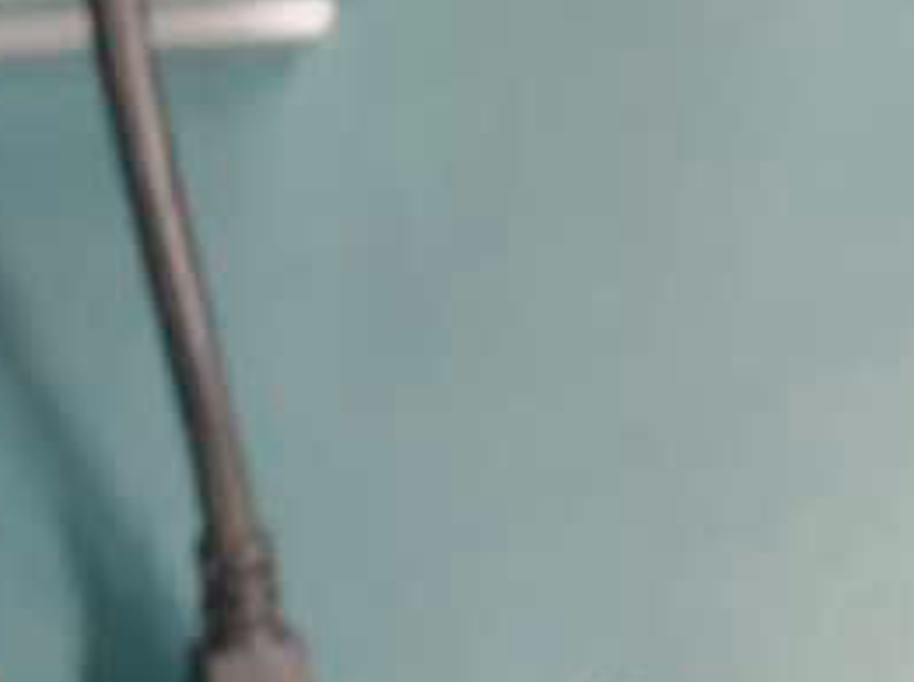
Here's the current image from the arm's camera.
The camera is 9 in above the table.
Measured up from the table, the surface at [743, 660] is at 0 in.
